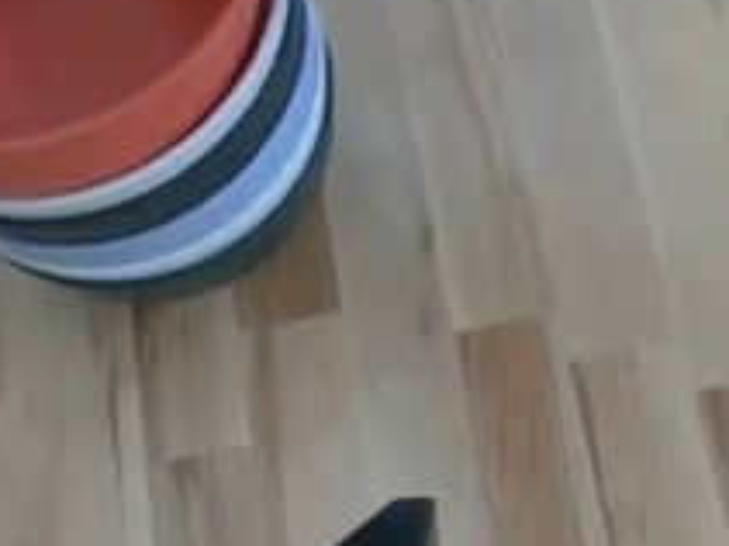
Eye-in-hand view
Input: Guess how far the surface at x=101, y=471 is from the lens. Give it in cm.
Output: about 46.8 centimeters
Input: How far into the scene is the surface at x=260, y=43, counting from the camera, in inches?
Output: about 14.4 inches
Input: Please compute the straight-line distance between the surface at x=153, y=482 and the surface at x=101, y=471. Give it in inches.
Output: about 0.9 inches
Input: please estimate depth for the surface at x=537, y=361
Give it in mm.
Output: about 460 millimeters
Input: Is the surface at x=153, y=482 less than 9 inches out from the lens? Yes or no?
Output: no
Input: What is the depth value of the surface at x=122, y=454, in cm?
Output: about 47.0 centimeters
